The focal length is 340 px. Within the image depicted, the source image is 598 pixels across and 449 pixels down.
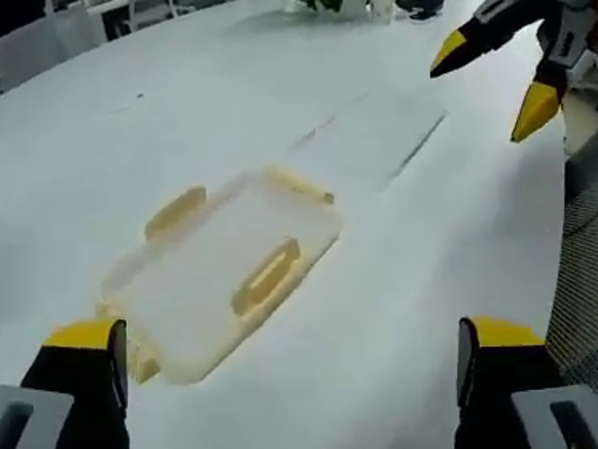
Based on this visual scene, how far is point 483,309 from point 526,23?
0.806 feet

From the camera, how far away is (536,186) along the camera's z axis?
273mm

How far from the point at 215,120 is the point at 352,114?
0.560 feet

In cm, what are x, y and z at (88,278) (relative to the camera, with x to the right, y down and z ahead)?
(-16.9, 5.1, 23.6)

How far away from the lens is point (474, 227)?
0.818 feet

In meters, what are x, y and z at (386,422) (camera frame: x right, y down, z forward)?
(0.046, 0.111, 0.159)

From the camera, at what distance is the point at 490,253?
0.754 ft

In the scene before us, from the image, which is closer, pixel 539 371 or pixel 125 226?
pixel 539 371

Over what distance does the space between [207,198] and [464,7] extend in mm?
1221

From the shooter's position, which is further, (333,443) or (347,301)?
(347,301)

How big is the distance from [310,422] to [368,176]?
0.216 m

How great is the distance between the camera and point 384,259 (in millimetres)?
238

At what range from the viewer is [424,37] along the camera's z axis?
0.620m

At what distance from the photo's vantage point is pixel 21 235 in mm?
269

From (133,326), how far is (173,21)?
111.5cm

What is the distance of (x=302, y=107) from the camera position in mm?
406

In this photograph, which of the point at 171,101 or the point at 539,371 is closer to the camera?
the point at 539,371

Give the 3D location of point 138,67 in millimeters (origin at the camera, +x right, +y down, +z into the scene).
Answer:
(-345, -316, 600)

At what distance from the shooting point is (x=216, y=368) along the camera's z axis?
18.9 centimetres

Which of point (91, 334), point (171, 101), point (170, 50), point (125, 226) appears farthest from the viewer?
point (170, 50)

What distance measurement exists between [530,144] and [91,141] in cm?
56.1

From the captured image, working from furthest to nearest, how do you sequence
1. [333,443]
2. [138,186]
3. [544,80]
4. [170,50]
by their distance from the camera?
[170,50], [138,186], [544,80], [333,443]

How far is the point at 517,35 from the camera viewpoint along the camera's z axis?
2.194ft
